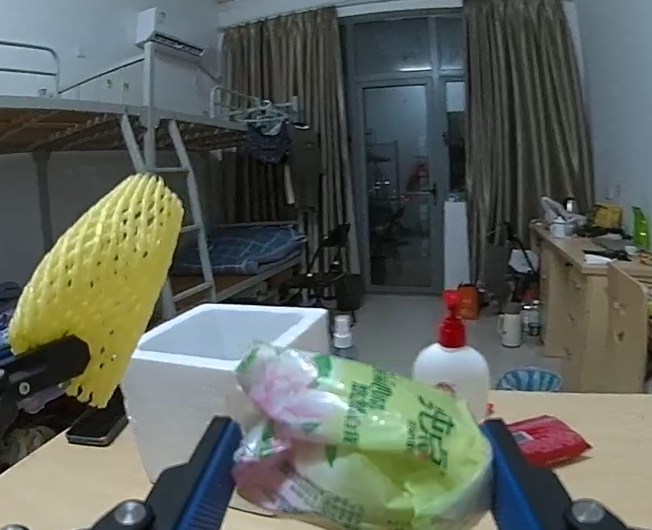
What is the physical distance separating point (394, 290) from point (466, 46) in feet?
7.730

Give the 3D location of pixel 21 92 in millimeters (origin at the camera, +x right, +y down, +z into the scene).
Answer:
(-1917, -1129, 2142)

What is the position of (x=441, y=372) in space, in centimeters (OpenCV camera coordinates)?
(11.1, 10.2, 40.6)

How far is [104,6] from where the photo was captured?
8.728 feet

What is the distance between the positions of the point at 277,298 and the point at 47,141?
219.6cm

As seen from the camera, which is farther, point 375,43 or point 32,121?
point 375,43

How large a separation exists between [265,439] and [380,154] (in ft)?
13.250

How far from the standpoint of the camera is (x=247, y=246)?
355.4cm

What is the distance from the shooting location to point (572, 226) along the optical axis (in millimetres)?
2448

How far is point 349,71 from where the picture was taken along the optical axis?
12.704 feet

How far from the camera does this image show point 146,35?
3.000 meters

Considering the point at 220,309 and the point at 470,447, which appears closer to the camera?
the point at 470,447

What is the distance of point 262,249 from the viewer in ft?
11.469

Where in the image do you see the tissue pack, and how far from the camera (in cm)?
(371, 447), 9.0 cm

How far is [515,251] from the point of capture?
2.975 m

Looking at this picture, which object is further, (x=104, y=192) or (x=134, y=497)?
(x=104, y=192)

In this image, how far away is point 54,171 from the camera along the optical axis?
2473mm

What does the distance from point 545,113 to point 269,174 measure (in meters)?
2.544
